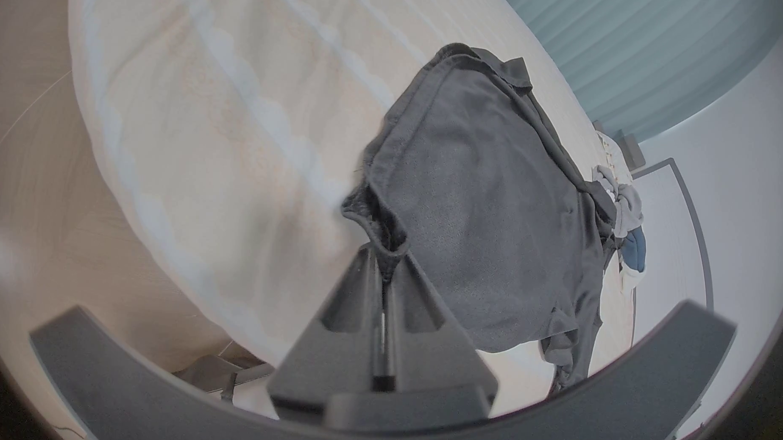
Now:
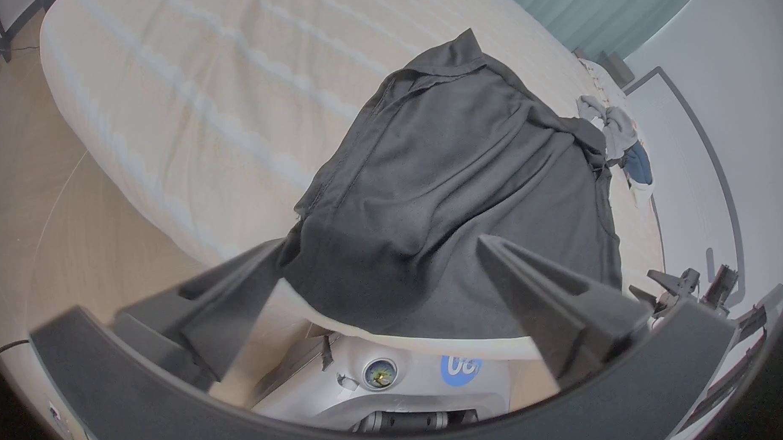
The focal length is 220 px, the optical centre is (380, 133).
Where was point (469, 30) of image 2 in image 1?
[520, 59]
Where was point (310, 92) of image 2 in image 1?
[333, 46]
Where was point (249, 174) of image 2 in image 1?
[215, 108]
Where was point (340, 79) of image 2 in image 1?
[373, 47]
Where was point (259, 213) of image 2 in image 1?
[204, 167]
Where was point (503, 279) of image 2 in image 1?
on the gripper
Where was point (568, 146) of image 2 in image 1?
[584, 210]
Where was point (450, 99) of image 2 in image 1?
[488, 116]
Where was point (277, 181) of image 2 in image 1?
[248, 132]
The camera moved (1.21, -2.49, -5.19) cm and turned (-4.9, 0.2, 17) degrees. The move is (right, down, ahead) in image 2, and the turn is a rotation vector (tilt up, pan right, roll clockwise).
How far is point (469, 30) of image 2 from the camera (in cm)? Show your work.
Same point in image 1: (520, 59)
Lens distortion: too large to triangulate
Estimated depth ≈ 32.7 cm
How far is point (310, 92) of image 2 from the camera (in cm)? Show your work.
Same point in image 1: (333, 46)
Lens distortion: small
Corrected for the turn = (333, 46) rotated by (4.9, -0.2, -17) degrees = (303, 42)
Shift in y = 42 − 92 = -50 px
Pixels from centre = 42 − 133 = -91 px
Depth = (focal length × move down − pixels from centre × move ahead) / shift = (220 × (-2.49) − (-91) × (-5.19)) / (-50) = (-547.8 − 472.29) / (-50) = -1020.09 / (-50) = 20.4 cm
